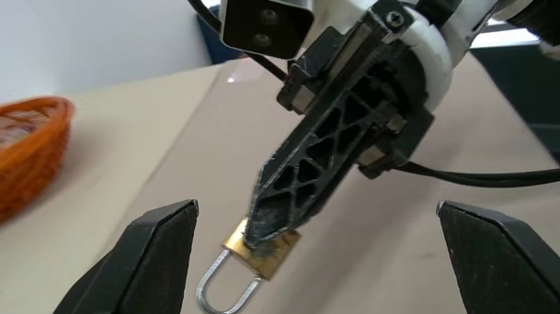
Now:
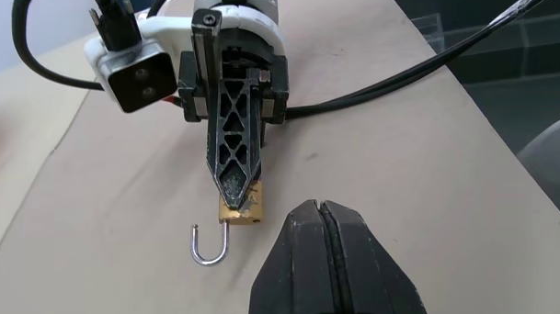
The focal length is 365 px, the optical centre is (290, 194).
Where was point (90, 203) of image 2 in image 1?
hidden
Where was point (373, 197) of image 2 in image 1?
out of view
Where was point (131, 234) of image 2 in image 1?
[216, 286]
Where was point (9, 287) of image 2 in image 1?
hidden
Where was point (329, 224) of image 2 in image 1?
on the gripper
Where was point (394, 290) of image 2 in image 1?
on the gripper
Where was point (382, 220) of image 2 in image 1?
out of view
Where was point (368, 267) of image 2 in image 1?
on the gripper
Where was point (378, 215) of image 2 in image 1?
out of view
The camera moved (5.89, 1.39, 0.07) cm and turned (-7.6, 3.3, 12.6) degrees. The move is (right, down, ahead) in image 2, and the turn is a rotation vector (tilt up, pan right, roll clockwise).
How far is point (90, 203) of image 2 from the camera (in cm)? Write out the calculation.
In image 1: hidden, so can't triangulate
Depth ~ 30.6 cm
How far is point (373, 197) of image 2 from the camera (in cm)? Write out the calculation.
In image 1: out of view, so can't triangulate
Depth ~ 21.2 cm
